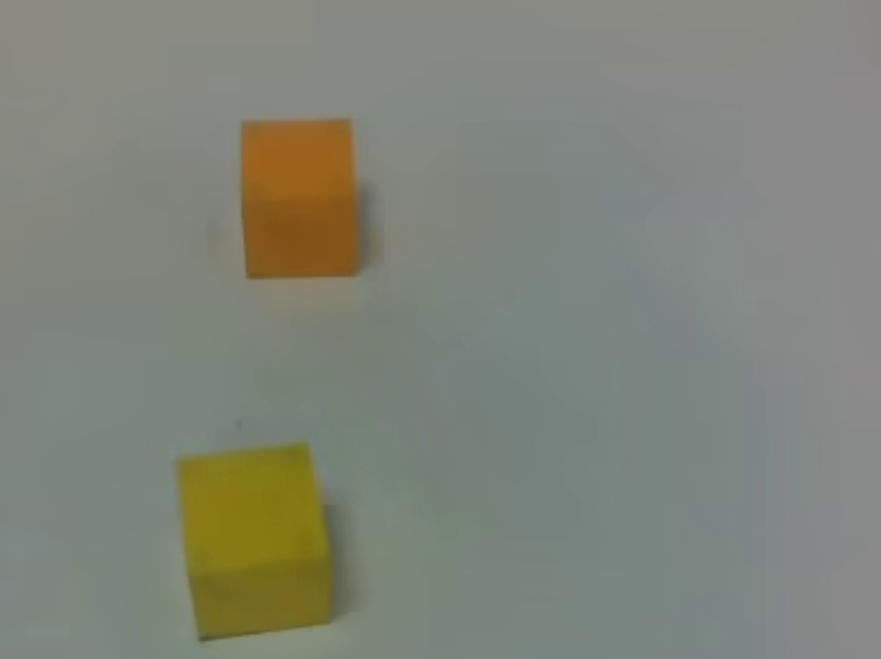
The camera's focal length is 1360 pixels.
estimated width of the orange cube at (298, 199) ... 40 mm
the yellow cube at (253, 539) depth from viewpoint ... 382 mm
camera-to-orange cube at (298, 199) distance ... 469 mm
